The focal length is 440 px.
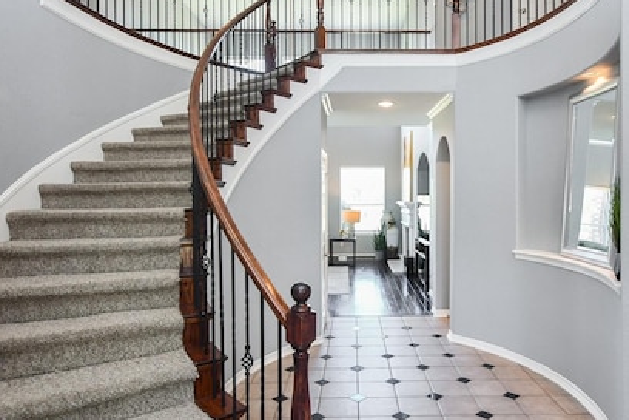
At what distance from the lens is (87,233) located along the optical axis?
115 inches

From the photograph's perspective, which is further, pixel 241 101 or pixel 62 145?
pixel 241 101

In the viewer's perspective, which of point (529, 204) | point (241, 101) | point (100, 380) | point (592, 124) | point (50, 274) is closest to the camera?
point (100, 380)

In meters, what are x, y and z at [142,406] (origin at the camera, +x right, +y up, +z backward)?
(-0.72, -0.84, -2.07)

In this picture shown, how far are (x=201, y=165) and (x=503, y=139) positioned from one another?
2.78m

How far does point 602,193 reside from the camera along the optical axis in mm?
3097

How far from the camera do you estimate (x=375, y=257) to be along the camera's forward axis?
10.2 metres

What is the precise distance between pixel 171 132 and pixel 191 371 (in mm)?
2433

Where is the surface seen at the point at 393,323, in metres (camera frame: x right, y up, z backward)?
(0.95, -1.32, -5.18)

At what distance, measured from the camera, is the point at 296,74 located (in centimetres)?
418

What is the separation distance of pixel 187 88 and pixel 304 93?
138 centimetres

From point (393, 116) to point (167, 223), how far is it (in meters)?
3.62

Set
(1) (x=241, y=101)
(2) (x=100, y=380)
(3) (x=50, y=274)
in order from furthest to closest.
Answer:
(1) (x=241, y=101) > (3) (x=50, y=274) > (2) (x=100, y=380)

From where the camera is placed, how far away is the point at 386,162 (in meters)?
10.3

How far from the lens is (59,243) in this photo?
2733 millimetres

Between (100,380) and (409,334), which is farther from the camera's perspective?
(409,334)

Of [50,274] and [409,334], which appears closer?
[50,274]

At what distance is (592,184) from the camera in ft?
10.5

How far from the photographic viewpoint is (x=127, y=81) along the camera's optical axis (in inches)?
164

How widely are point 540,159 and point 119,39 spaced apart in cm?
383

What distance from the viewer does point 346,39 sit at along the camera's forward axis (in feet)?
33.1

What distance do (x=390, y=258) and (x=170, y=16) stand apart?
6548mm

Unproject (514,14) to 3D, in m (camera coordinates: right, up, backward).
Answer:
(2.44, 2.38, -5.02)
